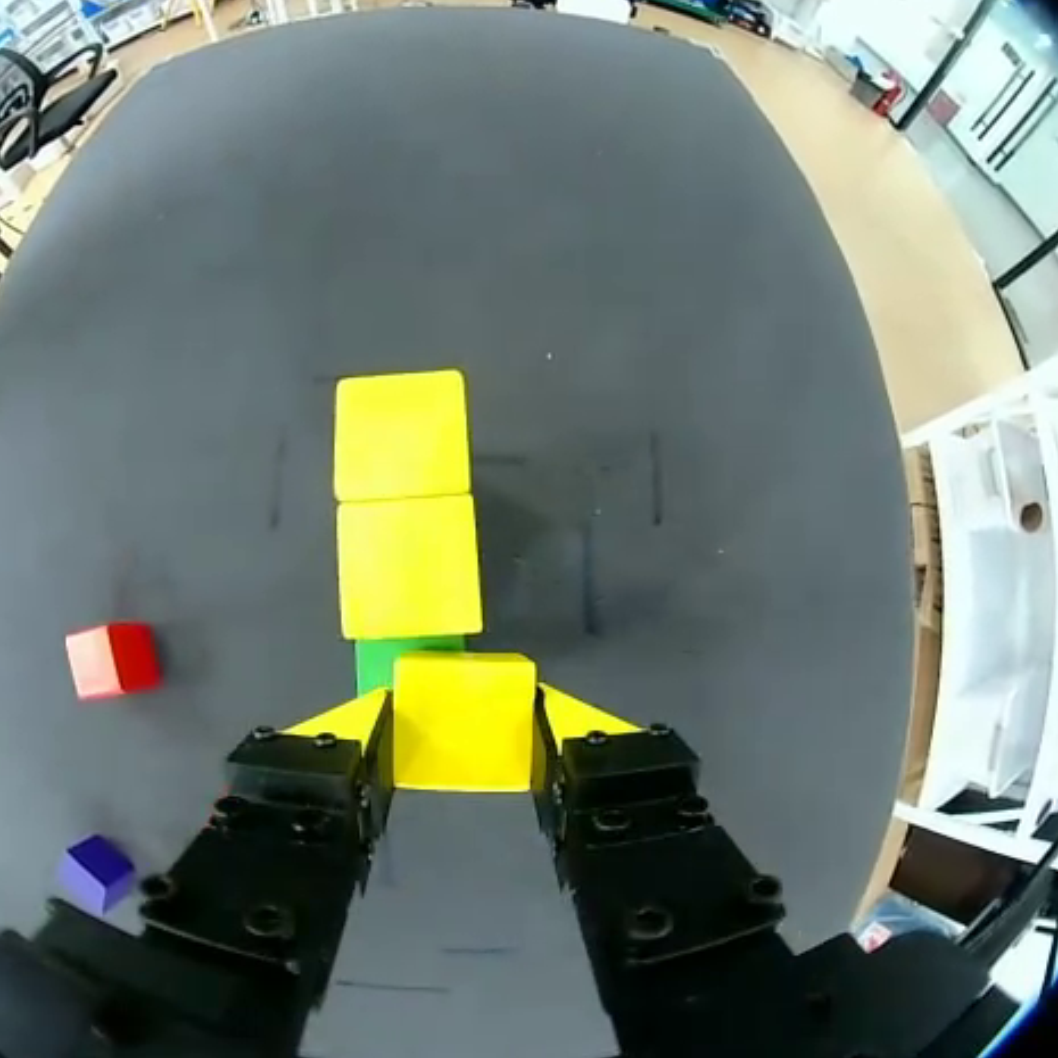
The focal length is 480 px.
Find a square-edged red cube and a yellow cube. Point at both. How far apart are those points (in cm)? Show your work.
Square-edged red cube: at (112, 658), depth ≈ 14.7 cm
Yellow cube: at (401, 431), depth ≈ 10.7 cm
Difference across the image ≈ 15.2 cm
Depth difference = 14.7 − 10.7 = 4.0 cm
Straight-line distance = √(difference across the image² + depth difference²) = √(15.2² + 4.0²) = 15.7 cm
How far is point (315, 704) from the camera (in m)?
0.176
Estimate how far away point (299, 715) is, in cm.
17.5
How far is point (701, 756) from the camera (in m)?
0.176
